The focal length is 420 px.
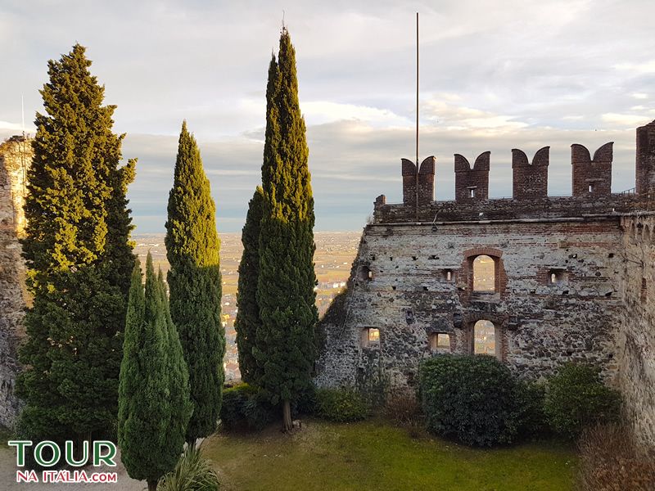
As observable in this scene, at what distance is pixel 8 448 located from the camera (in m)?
13.6

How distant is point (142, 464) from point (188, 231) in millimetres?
5898

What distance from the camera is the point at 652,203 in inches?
387

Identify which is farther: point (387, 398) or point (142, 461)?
point (387, 398)

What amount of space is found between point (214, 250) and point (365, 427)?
7.67m

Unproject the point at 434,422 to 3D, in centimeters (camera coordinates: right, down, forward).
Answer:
(324, 538, 1286)

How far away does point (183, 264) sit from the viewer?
471 inches

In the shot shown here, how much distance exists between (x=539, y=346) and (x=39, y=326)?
14663 millimetres

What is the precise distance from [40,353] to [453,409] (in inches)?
462

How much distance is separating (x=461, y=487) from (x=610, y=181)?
964 cm

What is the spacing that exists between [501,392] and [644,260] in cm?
513

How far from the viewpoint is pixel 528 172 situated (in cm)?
1322

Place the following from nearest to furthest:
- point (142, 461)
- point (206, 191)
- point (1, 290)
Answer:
point (142, 461) < point (206, 191) < point (1, 290)

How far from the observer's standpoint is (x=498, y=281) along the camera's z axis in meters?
13.9

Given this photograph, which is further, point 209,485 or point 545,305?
point 545,305

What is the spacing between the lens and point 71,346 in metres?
11.5

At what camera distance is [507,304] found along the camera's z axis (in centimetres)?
1362

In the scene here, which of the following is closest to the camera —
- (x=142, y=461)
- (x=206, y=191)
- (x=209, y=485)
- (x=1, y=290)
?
(x=142, y=461)

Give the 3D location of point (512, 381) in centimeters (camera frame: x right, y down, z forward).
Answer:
(550, 404, 1255)

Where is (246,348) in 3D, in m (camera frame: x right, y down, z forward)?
(-2.84, 3.58, 14.75)

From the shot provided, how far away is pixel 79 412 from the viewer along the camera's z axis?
1116 cm

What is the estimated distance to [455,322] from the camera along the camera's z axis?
14.2 metres

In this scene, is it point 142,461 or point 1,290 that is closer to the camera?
point 142,461
